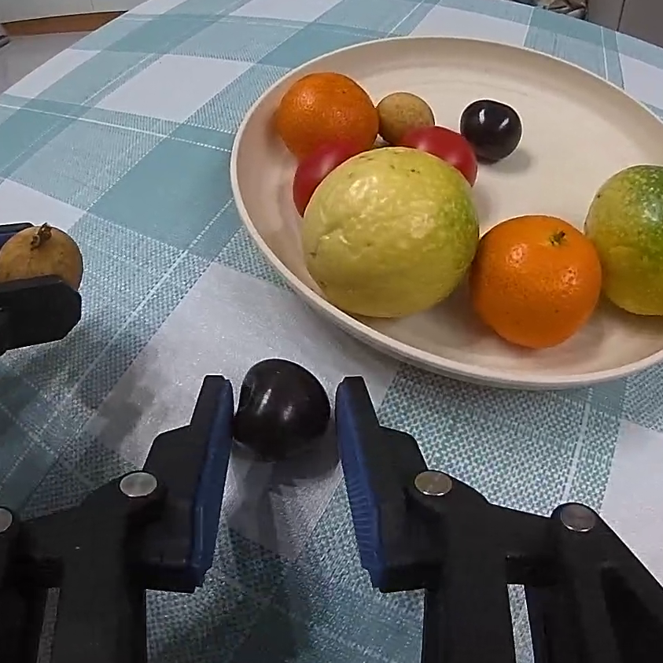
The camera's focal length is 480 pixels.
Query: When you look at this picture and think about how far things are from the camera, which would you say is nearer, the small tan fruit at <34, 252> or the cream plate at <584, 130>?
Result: The small tan fruit
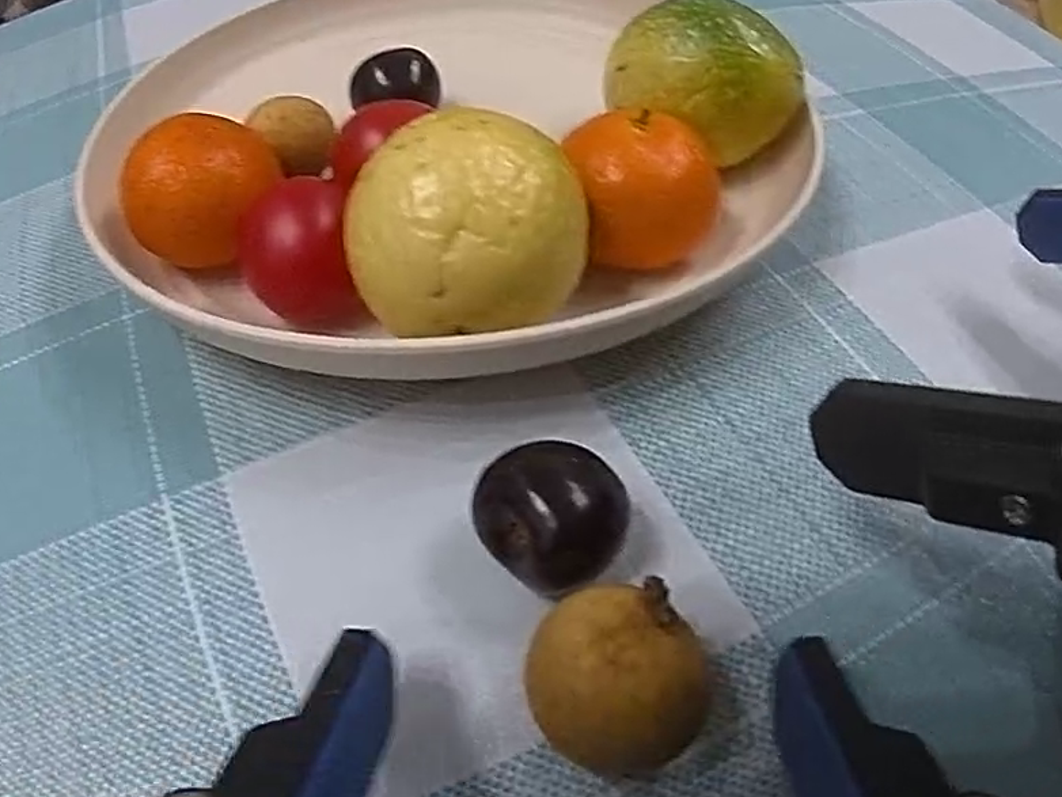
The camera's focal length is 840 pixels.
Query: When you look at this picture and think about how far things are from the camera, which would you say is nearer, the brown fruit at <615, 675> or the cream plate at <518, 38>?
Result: The brown fruit
